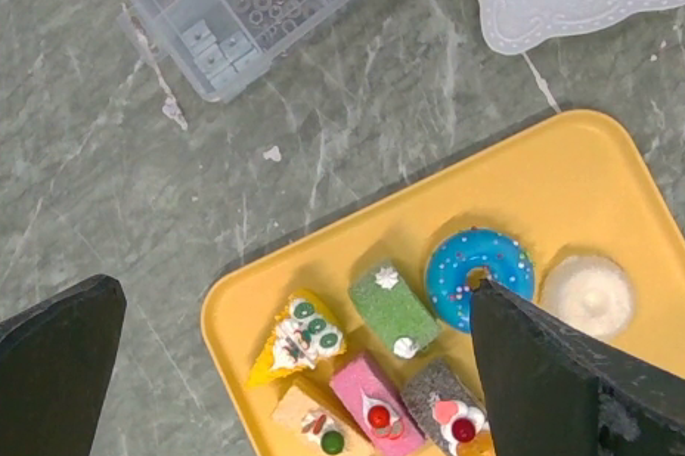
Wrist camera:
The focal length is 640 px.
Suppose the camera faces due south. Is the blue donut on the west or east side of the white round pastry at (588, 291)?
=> East
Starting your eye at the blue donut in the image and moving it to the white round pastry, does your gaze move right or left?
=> Right
